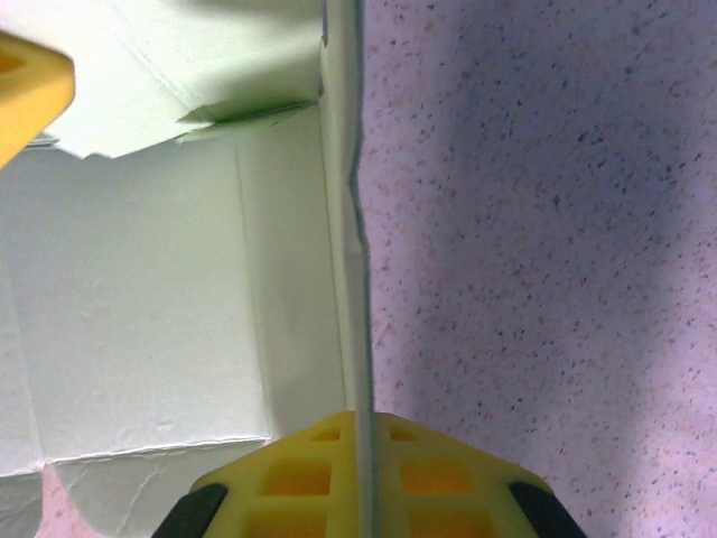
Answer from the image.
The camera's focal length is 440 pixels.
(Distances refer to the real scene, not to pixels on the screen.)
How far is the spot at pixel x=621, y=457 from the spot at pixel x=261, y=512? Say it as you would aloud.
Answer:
Two hundred forty-two millimetres.
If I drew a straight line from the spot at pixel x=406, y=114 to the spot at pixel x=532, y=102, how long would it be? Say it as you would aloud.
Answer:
Fifty-nine millimetres.
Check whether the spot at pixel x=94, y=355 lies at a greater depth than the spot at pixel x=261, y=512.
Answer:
Yep.
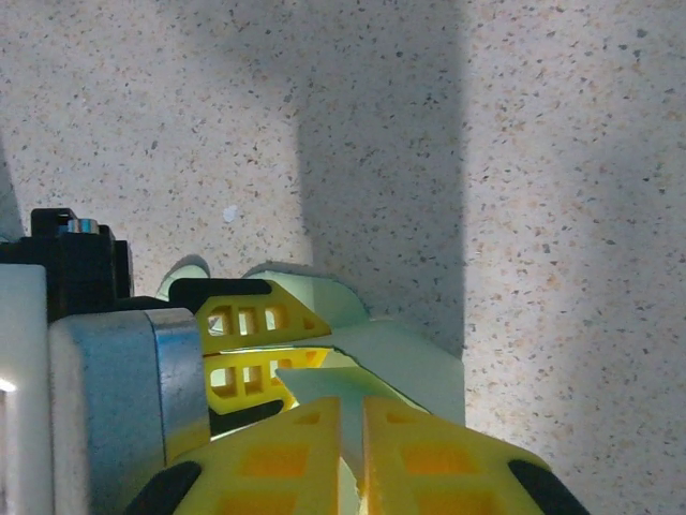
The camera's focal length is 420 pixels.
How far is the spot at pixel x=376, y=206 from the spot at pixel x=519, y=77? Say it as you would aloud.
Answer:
Ninety-two millimetres.
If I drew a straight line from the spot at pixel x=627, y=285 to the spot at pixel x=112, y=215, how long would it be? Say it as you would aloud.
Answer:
Two hundred eighty-three millimetres.
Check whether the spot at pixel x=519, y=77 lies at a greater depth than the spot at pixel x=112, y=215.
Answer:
Nope.
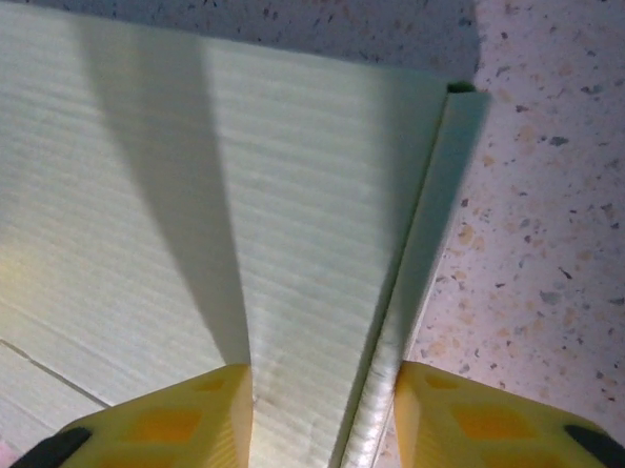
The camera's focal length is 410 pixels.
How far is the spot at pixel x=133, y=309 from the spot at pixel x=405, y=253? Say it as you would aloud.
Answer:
Seventy-one millimetres.
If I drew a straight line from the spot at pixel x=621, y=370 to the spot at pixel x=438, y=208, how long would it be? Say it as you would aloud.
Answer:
Seventy-two millimetres.
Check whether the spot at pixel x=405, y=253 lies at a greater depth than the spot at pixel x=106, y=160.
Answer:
Nope.
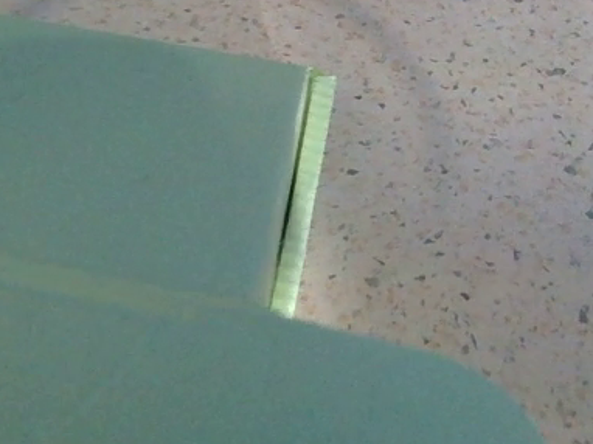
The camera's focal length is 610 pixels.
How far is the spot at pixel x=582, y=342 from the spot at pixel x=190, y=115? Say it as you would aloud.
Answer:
One hundred twenty-nine millimetres.
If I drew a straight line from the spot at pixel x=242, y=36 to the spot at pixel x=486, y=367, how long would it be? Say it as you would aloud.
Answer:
One hundred forty-three millimetres.
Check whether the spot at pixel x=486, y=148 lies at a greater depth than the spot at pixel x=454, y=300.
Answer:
Yep.
